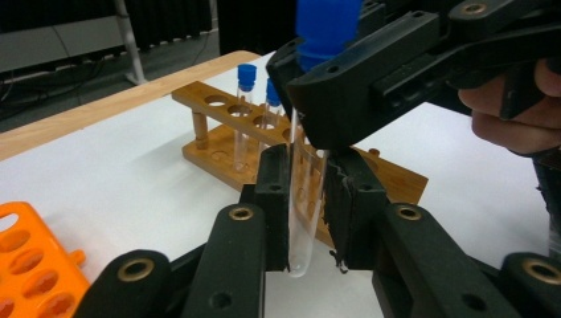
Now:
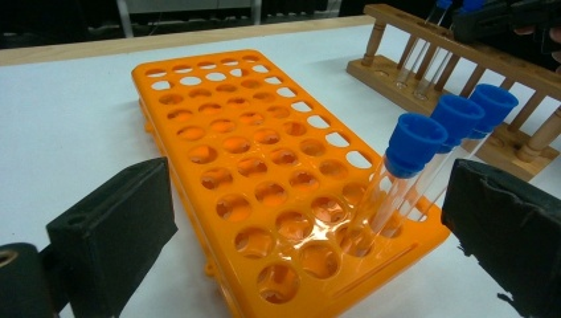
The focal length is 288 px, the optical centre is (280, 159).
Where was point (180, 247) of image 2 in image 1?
out of view
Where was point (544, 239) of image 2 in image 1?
on the gripper
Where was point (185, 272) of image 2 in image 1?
out of view
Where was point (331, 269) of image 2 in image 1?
out of view
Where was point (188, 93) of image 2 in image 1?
out of view
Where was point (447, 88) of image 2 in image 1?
hidden
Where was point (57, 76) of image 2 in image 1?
out of view
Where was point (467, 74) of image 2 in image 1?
hidden
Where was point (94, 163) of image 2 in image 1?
out of view
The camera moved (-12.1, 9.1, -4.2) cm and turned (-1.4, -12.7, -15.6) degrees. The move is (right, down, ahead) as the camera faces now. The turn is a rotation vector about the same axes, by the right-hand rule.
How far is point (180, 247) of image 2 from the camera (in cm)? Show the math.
Match in image 1: out of view, so can't triangulate
Depth by eye ≈ 18.3 cm
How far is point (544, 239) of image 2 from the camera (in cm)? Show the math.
Match in image 1: it moves with the camera, so can't triangulate
Depth by eye ≈ 6.1 cm
